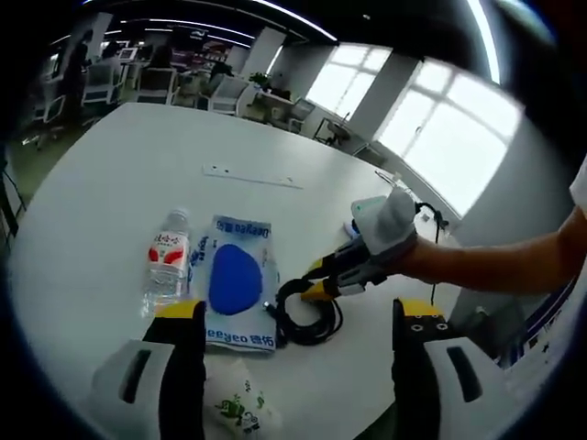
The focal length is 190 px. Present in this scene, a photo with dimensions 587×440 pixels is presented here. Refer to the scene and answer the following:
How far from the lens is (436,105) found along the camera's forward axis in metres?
1.79

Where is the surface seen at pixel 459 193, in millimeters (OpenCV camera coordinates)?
(1900, -288, 1699)

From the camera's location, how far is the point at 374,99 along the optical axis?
254.3 centimetres

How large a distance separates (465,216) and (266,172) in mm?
2210

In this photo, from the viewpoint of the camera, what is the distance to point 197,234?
0.907ft

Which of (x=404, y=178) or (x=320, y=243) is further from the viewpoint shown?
(x=404, y=178)

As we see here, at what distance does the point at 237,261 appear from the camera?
0.886 ft

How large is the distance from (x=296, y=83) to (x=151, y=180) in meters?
5.40

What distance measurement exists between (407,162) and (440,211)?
2.675 feet

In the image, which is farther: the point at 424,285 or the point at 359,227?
the point at 424,285

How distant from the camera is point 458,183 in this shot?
1700 millimetres

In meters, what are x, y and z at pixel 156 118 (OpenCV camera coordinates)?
(-0.533, -0.371, 0.502)

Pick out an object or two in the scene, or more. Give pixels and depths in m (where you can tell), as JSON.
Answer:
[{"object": "clear water bottle", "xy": [168, 262]}, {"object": "long pale strip", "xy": [253, 176], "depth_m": 0.494}, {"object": "small white printed packet", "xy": [238, 403]}, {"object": "blue wipes pack", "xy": [237, 280], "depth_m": 0.246}, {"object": "cable", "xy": [307, 316]}]

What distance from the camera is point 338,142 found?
116.81 inches

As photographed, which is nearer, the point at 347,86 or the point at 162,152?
the point at 162,152

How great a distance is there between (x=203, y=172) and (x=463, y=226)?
2.38 metres

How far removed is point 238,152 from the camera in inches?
22.16

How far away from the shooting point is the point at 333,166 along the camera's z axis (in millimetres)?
918
